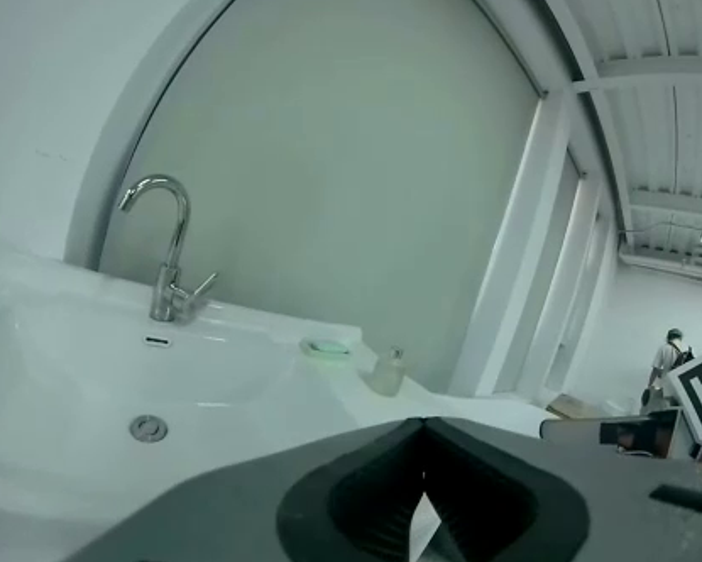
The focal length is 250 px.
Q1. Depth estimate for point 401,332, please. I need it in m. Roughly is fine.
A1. I'd say 1.10 m.

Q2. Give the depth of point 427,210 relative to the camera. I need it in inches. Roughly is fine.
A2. Somewhere near 41 in.

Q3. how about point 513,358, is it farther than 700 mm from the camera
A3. yes

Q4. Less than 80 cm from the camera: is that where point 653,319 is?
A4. no

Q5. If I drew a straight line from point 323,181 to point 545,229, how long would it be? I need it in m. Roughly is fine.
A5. Just about 1.32 m.

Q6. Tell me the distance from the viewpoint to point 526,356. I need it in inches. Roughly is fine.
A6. Around 72 in.

